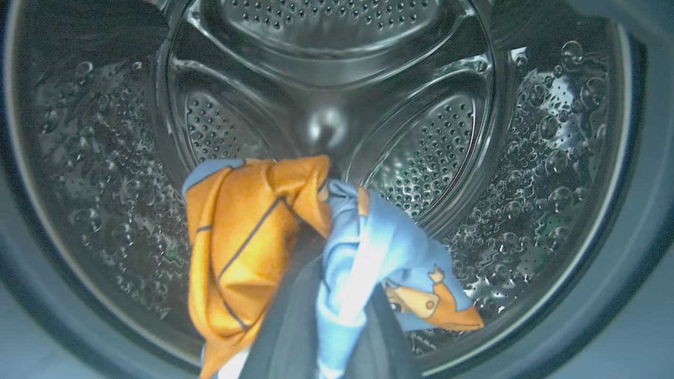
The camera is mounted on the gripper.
Give me the range from the camera to point column 146, row 347.
About 179 mm

How much distance separates the camera from point column 140, row 318?
About 188 mm

How far does point column 146, row 347 sit from point column 140, row 318?
About 22 mm

